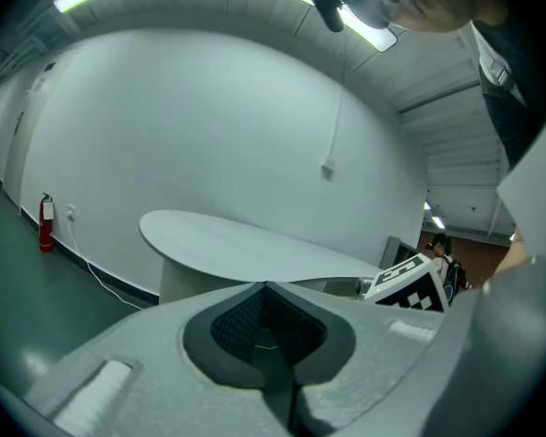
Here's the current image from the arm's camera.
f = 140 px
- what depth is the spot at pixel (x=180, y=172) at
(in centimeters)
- Around 70.5 cm
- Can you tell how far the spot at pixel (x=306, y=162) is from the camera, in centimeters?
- Around 91.0 cm
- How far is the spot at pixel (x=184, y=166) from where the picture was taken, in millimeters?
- Around 708 mm
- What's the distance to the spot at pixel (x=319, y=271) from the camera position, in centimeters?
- Around 38.7 cm
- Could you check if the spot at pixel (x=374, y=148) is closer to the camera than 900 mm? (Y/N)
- N
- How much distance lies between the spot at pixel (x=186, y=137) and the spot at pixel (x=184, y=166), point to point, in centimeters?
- Around 18.2 cm
